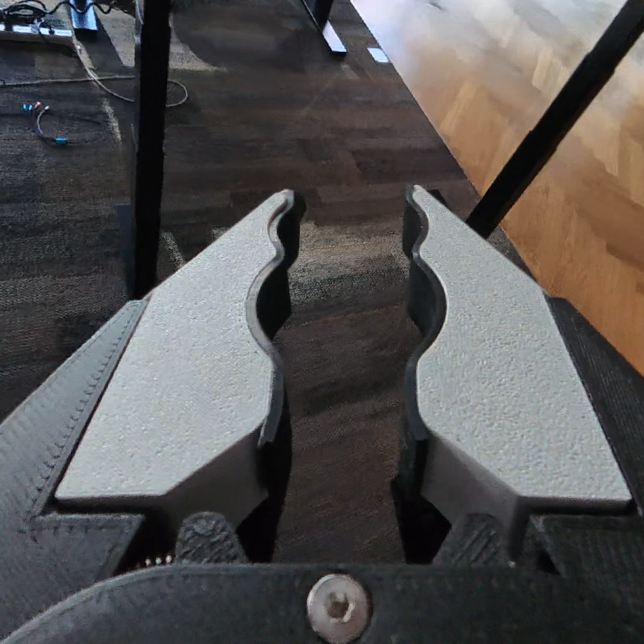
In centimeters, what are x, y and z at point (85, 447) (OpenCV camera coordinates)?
(-3.0, 1.5, 7.5)

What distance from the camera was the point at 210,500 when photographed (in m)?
0.072

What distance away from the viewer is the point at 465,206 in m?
1.918

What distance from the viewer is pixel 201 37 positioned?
2.037m

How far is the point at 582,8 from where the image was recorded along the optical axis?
3.554 m

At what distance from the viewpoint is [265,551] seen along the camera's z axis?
1.114 m

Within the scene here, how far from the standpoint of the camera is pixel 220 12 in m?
2.173

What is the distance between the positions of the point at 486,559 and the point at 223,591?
0.090 ft

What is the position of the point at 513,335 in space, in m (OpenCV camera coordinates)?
(0.032, 0.001, 0.086)

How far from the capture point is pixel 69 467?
0.073 m

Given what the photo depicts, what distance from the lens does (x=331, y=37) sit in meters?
2.260

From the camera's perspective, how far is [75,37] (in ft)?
5.975

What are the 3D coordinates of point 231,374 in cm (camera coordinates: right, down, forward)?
(-1.3, 0.7, 8.3)
